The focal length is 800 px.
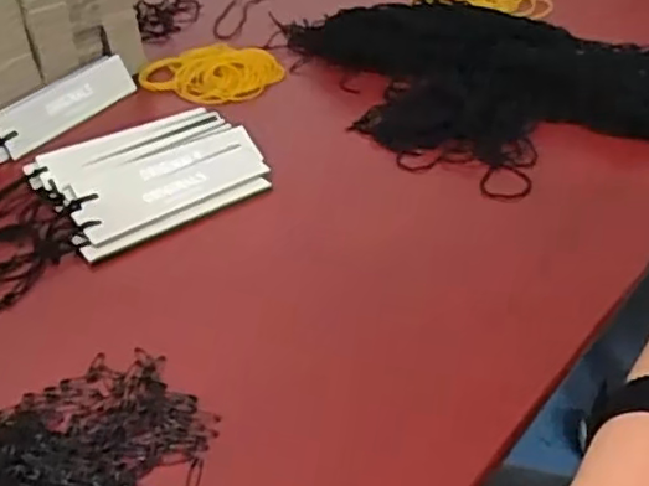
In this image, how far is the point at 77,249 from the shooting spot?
0.468 meters

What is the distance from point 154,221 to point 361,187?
5.30 inches

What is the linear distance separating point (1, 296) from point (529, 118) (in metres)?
0.371

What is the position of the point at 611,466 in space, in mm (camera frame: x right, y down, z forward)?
(107, 83, 304)

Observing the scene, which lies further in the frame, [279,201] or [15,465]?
[279,201]

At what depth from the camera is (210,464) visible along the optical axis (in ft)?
1.124

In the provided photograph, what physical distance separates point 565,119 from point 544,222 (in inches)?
4.96

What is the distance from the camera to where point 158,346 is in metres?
0.400

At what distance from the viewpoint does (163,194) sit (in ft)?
1.648

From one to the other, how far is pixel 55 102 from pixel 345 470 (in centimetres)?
39.3

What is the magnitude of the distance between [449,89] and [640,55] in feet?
0.443

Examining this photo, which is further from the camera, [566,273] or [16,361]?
[566,273]

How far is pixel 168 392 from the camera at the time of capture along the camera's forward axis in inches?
14.83

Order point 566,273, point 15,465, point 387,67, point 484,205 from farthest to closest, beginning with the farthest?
point 387,67
point 484,205
point 566,273
point 15,465

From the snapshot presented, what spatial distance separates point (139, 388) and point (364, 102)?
313mm

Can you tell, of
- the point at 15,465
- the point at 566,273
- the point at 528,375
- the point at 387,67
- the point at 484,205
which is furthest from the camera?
the point at 387,67

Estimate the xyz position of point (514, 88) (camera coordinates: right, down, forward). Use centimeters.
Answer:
(13.7, -11.1, 58.6)

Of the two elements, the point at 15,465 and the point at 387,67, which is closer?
the point at 15,465

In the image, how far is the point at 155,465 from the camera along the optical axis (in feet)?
1.122

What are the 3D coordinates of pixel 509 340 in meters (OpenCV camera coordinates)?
(0.093, 0.049, 0.409)

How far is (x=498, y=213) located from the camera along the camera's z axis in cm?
49.3

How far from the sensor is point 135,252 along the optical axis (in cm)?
46.2

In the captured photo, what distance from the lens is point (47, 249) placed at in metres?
0.472
